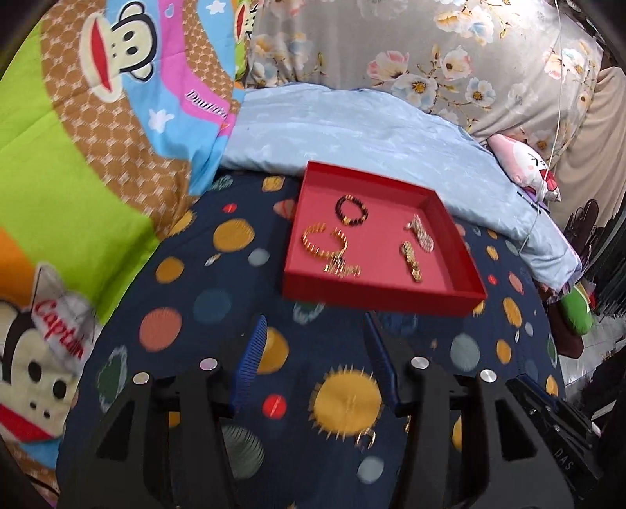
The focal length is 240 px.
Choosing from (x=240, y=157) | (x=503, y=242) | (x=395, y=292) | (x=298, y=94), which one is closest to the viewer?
(x=395, y=292)

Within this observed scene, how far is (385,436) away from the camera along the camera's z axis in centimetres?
16.4

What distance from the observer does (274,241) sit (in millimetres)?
308

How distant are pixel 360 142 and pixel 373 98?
59.8 cm

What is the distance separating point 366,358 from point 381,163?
390 millimetres

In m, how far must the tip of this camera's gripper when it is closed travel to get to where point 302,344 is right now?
0.103

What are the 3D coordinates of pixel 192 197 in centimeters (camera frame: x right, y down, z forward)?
(-19.7, -9.3, 35.0)

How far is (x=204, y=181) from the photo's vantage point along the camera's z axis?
1.210 feet

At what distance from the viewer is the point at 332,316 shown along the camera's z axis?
0.246 meters

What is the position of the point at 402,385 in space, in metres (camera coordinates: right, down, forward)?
(0.029, 0.043, 0.066)

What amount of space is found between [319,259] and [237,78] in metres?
0.864

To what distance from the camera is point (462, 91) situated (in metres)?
0.781

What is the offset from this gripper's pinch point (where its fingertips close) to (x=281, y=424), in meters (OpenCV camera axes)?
(-0.026, 0.108, 0.033)

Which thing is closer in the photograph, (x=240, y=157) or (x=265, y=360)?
(x=265, y=360)

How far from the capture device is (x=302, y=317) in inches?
9.44

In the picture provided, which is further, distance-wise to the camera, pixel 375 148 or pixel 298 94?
pixel 298 94

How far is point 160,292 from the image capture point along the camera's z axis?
226 millimetres

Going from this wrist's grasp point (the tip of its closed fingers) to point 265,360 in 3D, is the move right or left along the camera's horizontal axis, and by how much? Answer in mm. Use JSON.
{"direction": "left", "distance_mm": 43}

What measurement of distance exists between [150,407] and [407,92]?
4.172ft

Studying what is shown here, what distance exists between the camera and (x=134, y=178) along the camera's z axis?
0.251 m

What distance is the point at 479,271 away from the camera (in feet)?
1.110

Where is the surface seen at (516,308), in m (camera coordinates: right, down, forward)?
(0.347, 0.093, 0.294)

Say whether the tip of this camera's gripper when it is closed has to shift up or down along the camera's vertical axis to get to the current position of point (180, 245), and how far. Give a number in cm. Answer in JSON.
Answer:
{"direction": "up", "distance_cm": 4.6}

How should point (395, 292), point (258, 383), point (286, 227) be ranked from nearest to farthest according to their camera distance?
1. point (258, 383)
2. point (395, 292)
3. point (286, 227)

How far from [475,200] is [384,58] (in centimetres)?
80.8

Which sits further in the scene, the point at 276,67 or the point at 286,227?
the point at 276,67

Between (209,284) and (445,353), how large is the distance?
0.917 ft
